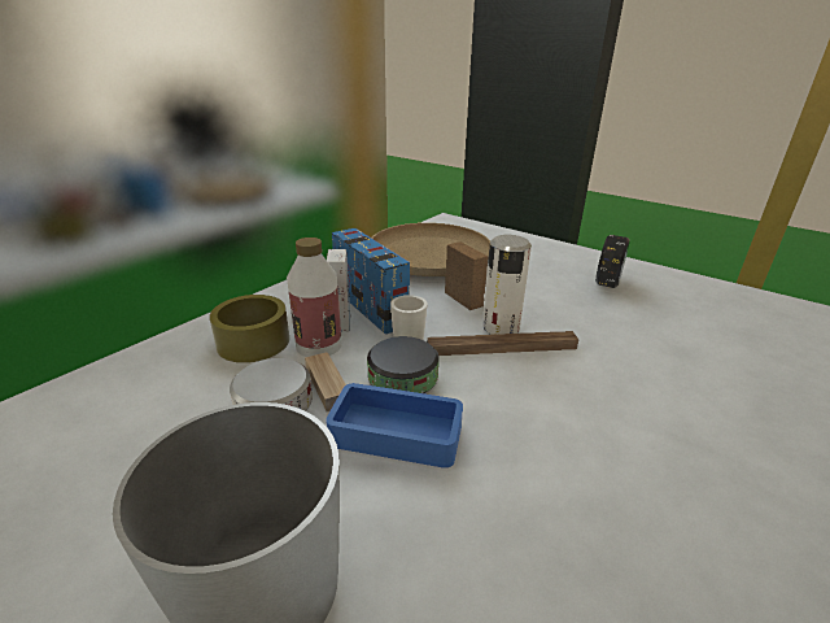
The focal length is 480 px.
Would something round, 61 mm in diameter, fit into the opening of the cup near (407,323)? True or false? false
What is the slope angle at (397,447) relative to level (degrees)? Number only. 90
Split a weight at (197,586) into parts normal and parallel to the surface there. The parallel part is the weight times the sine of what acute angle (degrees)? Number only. 87
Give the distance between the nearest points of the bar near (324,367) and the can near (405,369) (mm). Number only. 31
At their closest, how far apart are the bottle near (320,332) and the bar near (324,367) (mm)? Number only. 17
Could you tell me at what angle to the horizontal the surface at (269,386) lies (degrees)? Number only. 0
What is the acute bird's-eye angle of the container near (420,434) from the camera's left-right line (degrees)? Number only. 13
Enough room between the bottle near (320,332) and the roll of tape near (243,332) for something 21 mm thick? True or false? false
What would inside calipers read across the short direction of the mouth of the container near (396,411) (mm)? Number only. 55
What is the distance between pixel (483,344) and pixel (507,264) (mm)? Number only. 108
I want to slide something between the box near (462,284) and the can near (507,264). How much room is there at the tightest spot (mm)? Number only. 38
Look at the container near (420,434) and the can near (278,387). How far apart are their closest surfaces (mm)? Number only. 38
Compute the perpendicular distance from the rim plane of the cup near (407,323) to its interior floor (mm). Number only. 55
